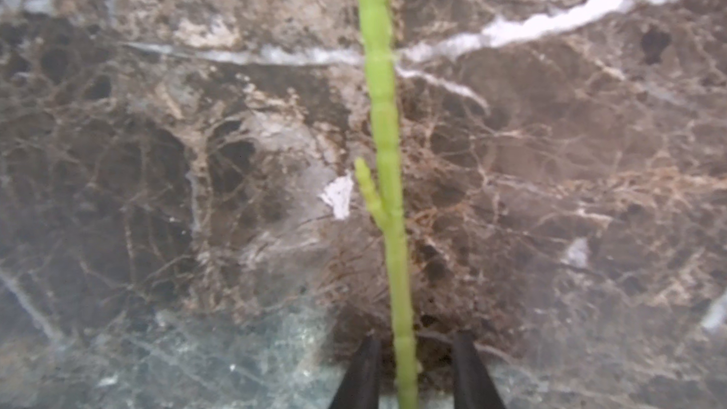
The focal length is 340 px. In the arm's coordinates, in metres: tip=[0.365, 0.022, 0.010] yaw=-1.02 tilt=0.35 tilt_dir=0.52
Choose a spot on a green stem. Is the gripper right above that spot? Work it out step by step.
Green stem: at (380, 66)
Where the gripper would land: (416, 347)
Error right in the picture ≈ -0.010 m
Error up in the picture ≈ 0.074 m
Picture right, in the arm's axes = (cos(yaw), sin(yaw)) = (cos(-1.02), sin(-1.02)) = (0.523, -0.852)
Picture up, in the arm's axes = (-sin(yaw), cos(yaw)) = (0.852, 0.523)
Move = error right × picture right + error up × picture up = -0.010 × (0.523, -0.852) + 0.074 × (0.852, 0.523) = (0.058, 0.047) m
Target = tip + move = (0.365, 0.022) + (0.058, 0.047) = (0.423, 0.069) m
Distance to move = √(0.058² + 0.047²) = 0.075 m
Lined up (within 0.02 m)? 0.075 ≥ 0.02, so no
